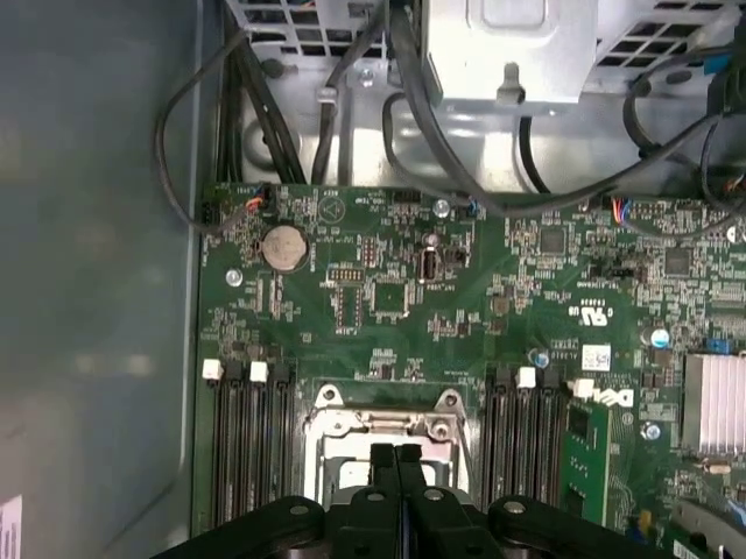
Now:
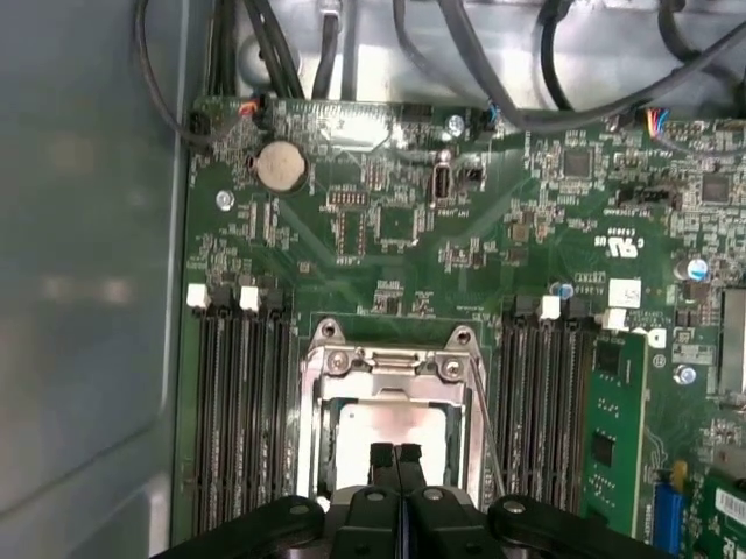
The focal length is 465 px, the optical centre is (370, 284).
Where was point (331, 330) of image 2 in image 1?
[331, 394]
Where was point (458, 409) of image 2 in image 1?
[446, 465]
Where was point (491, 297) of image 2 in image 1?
[475, 363]
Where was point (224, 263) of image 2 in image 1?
[234, 334]
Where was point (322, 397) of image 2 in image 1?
[324, 456]
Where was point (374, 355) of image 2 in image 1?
[370, 418]
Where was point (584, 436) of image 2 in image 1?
[559, 489]
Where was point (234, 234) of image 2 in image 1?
[243, 308]
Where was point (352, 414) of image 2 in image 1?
[351, 470]
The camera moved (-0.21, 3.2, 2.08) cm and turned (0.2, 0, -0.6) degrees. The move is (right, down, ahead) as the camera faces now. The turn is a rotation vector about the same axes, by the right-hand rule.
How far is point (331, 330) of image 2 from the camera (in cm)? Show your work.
Match in image 1: (331, 394)
Lens distortion: small
Without the rotation = (331, 394) rotated by (-0.2, 0, 0.6) degrees = (330, 395)
Parallax in y = 395 - 330 = 65 px
Pixels from centre = 395 - 284 = 111 px
Depth = (focal length · move down - pixels from centre · move ahead) / parallax = (465 · 3.2 - 111 · 2.08) / 65 = (1488 - 230.88) / 65 = 1257.12 / 65 = 19.3 cm
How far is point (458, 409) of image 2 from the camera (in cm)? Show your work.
Match in image 1: (446, 465)
Lens distortion: small
Without the rotation = (446, 465) rotated by (-0.2, 0, 0.6) degrees = (444, 468)
Parallax in y = 468 - 409 = 59 px
Pixels from centre = 468 - 284 = 184 px
Depth = (focal length · move down - pixels from centre · move ahead) / parallax = (465 · 3.2 - 184 · 2.08) / 59 = (1488 - 382.72) / 59 = 1105.28 / 59 = 18.7 cm
